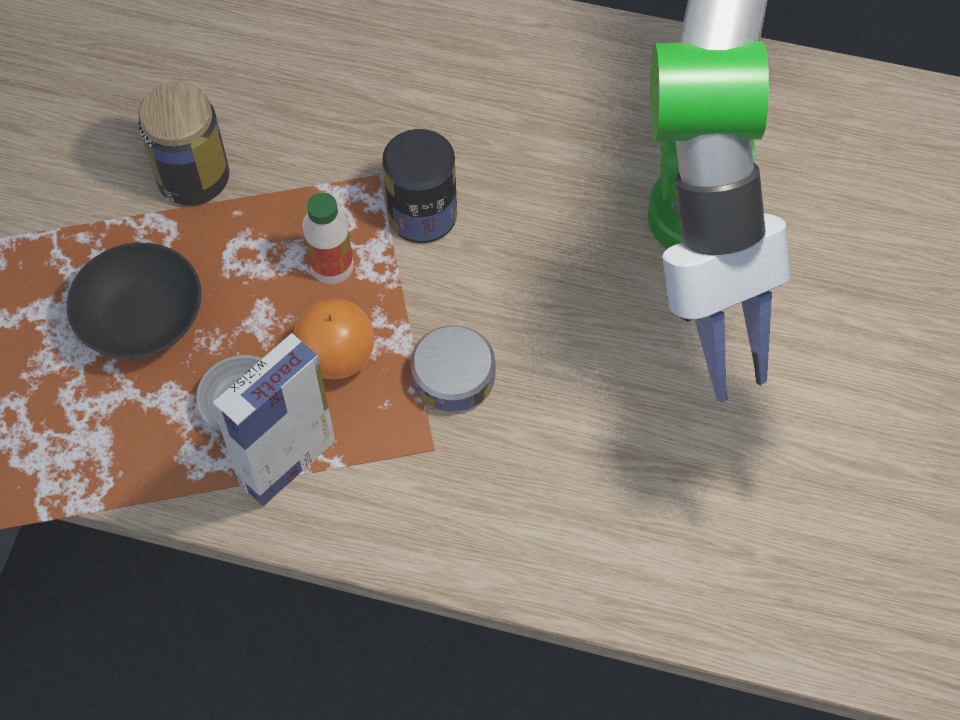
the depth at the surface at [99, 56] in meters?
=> 1.89
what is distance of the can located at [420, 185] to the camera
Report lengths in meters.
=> 1.67
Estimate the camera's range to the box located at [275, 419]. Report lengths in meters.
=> 1.52
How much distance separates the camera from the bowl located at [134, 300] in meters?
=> 1.73
